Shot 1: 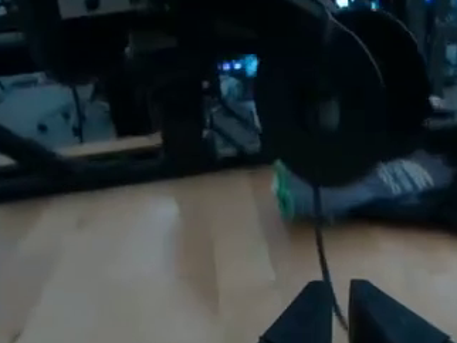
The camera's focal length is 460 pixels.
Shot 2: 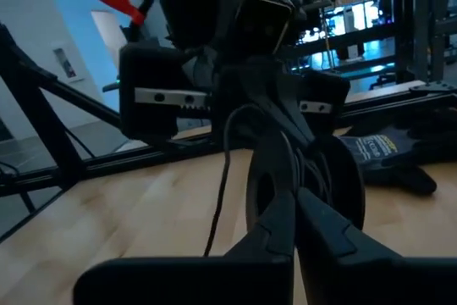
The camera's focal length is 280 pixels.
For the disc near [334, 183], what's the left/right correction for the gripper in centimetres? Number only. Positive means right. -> +2.4
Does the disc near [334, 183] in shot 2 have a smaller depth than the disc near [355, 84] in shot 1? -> yep
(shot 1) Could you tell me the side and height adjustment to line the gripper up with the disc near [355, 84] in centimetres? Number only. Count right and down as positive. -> [+1.4, -4.1]
